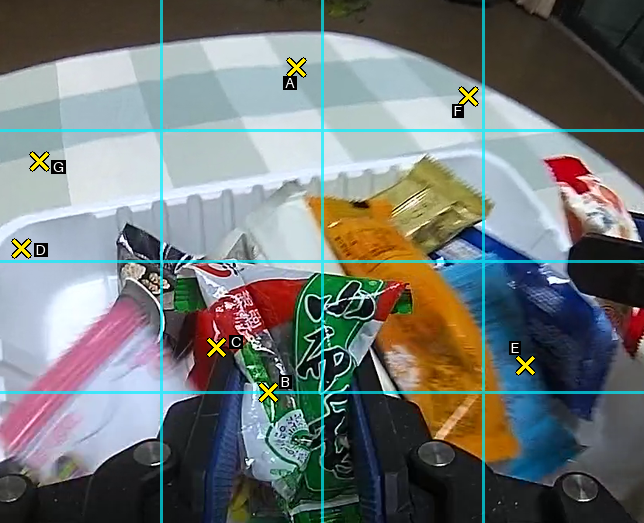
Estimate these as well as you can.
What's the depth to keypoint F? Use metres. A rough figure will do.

about 0.38 meters

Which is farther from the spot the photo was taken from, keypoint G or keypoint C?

keypoint G

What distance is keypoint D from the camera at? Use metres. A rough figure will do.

about 0.17 meters

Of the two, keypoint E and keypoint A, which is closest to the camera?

keypoint E

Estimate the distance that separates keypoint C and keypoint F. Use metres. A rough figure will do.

about 0.34 meters

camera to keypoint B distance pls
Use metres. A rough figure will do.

about 0.11 meters

